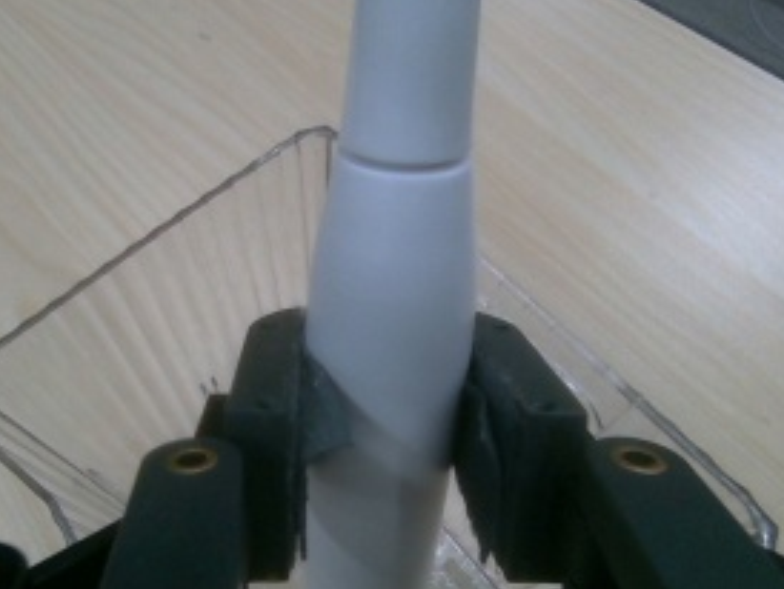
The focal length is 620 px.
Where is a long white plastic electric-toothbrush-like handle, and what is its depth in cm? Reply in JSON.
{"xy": [393, 267], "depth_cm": 8.2}
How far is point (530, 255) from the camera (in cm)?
25.9
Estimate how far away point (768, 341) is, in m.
0.24
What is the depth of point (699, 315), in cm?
24.3
